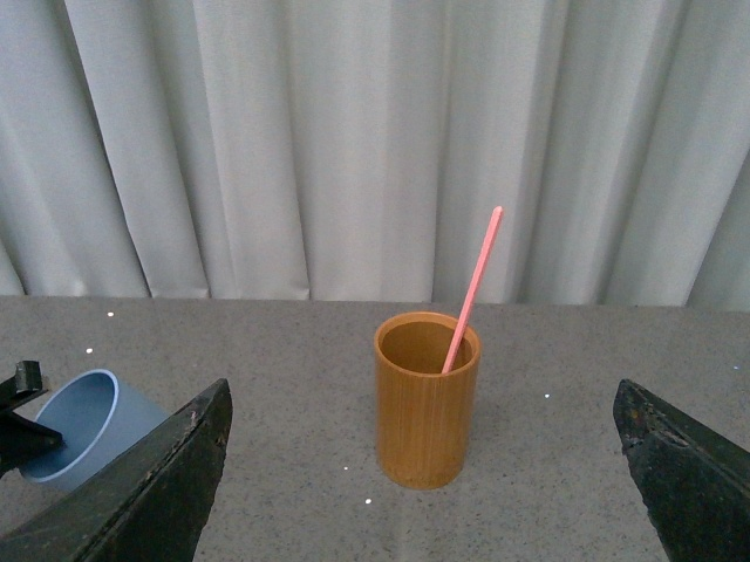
How far from the tips of my gripper is the holder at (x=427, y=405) (centimetres)? Answer: 25
